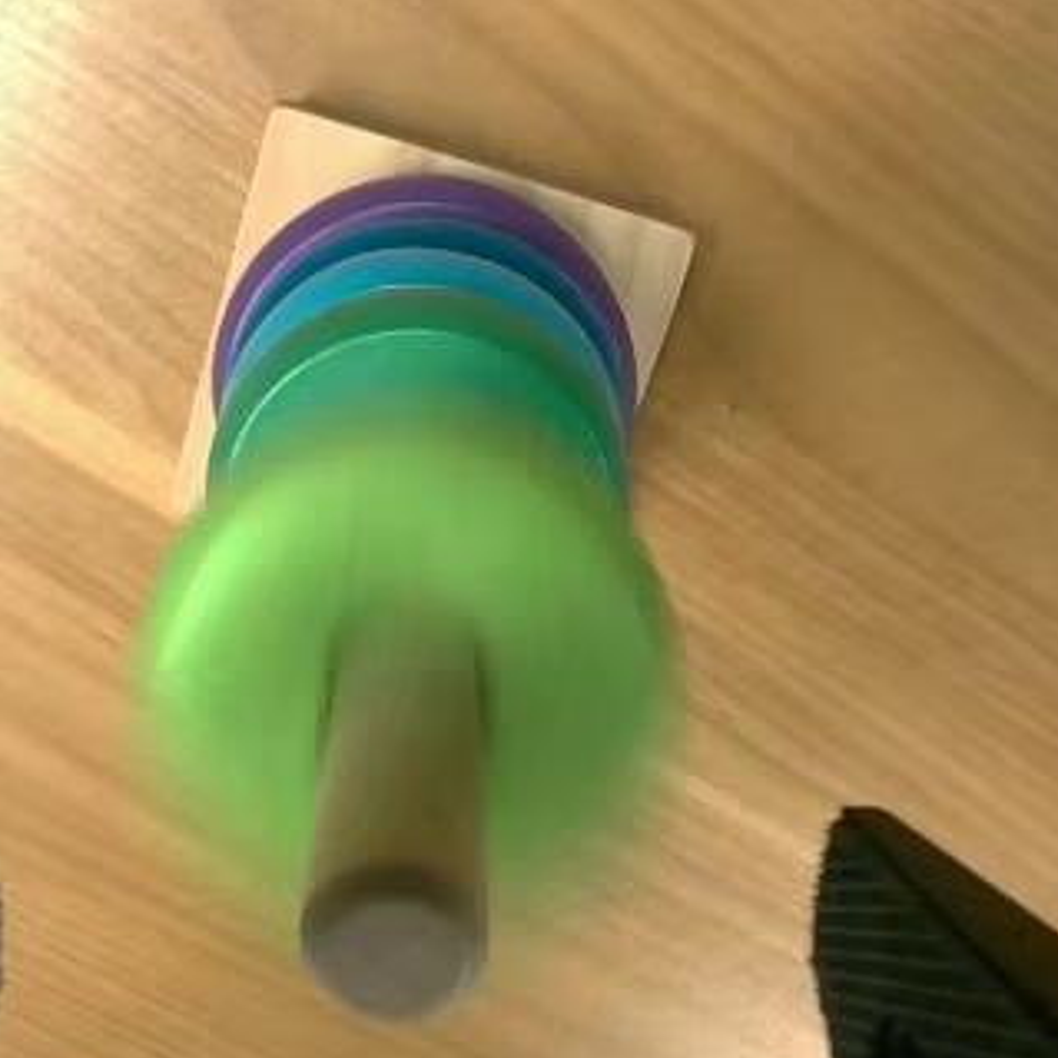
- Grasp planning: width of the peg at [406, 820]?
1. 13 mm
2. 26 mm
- 1
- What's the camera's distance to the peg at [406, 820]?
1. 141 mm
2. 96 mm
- 2
